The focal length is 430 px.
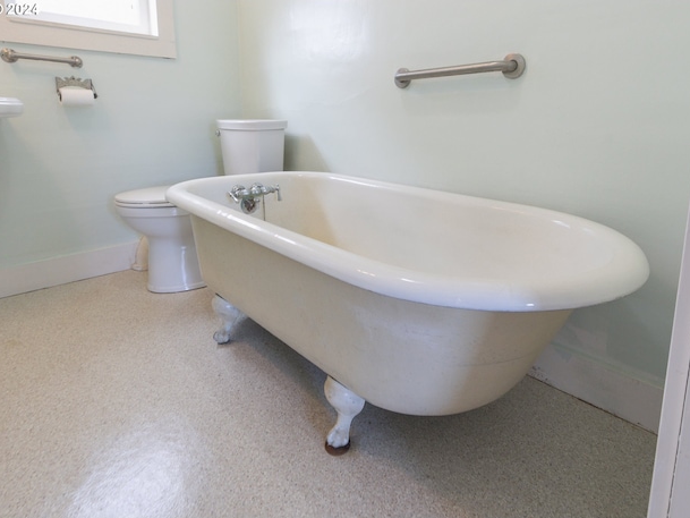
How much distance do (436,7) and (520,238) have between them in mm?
850

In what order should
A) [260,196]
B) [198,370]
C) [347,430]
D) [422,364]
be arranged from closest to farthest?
[422,364], [347,430], [198,370], [260,196]

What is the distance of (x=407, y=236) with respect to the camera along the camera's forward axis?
4.92ft

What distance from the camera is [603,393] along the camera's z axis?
1.23 meters

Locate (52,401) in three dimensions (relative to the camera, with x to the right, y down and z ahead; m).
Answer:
(-0.84, 0.41, 1.25)

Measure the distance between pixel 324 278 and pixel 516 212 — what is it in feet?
2.02

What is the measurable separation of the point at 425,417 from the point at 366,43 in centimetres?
140

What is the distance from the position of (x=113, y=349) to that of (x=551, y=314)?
4.65 ft

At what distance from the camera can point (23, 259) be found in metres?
1.95

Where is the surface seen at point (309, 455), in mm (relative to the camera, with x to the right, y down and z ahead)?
(-86, 483, 1058)

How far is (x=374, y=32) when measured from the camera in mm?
1664

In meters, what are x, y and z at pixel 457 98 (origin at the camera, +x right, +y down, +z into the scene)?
(0.38, -0.54, 1.43)

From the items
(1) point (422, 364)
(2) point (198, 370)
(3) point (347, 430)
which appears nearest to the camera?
(1) point (422, 364)

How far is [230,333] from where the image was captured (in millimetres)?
1598

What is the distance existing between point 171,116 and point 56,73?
51 cm

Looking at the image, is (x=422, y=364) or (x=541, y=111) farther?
(x=541, y=111)

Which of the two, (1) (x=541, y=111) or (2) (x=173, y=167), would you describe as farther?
(2) (x=173, y=167)

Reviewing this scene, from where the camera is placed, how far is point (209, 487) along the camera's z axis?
96 cm

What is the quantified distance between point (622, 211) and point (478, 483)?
0.78 metres

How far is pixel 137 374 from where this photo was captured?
1384mm

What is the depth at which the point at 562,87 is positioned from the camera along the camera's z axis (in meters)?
1.18

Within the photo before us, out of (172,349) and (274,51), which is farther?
(274,51)

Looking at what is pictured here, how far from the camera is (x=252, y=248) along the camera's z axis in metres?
1.14
